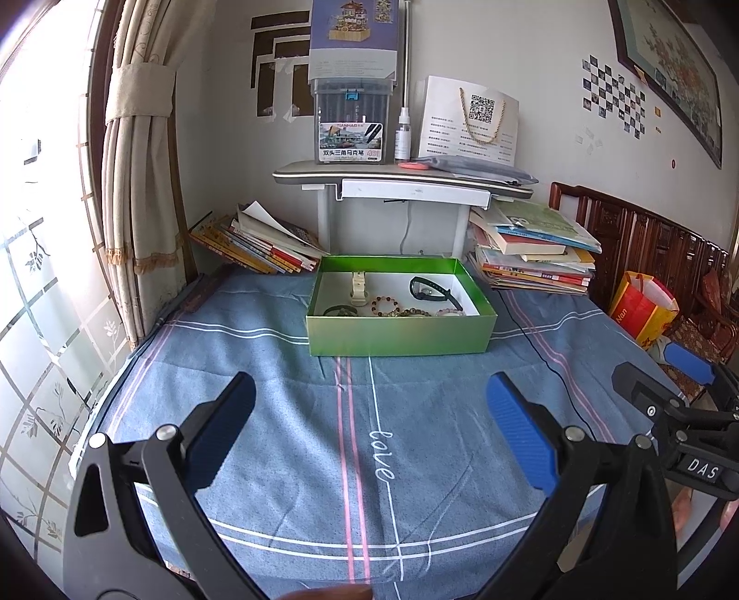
the green box @ (x=400, y=334) z distance from camera:
394 millimetres
Euclidean distance the point at (x=430, y=458) to the small desk @ (x=402, y=177):
394 millimetres
the small desk @ (x=402, y=177) camera depth:
419 millimetres
the blue cloth @ (x=287, y=415) camera range:
315 millimetres
the point at (x=230, y=121) farther than the point at (x=430, y=458) by:
285 millimetres
nearest to cam (the point at (x=362, y=215)|the cream watch @ (x=359, y=286)):
the cream watch @ (x=359, y=286)
farther item, the point at (x=295, y=226) vs the point at (x=340, y=294):
the point at (x=295, y=226)
the cream watch @ (x=359, y=286)–the green box @ (x=400, y=334) distance:
135 millimetres
